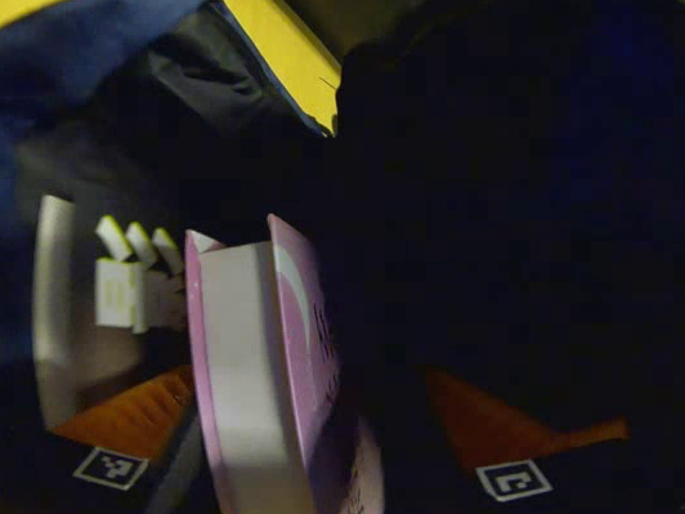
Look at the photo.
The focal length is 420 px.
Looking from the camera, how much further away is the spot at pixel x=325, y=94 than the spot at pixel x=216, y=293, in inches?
Around 14.7 inches.

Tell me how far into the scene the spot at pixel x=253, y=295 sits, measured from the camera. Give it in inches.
Around 3.8 inches.

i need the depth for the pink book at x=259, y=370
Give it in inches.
Around 3.6 inches.

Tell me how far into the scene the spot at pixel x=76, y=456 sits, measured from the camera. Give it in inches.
Around 2.7 inches.

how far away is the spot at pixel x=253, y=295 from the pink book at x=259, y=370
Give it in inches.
Around 0.8 inches.

